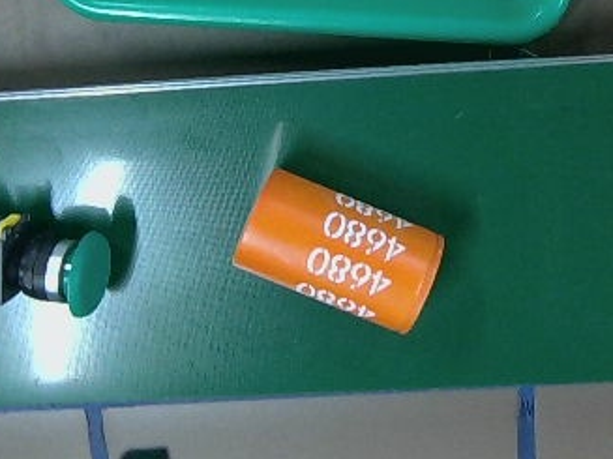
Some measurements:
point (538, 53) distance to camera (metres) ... 0.428
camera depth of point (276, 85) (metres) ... 0.377
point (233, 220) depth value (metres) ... 0.399
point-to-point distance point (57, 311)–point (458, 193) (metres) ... 0.196
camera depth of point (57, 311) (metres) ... 0.422
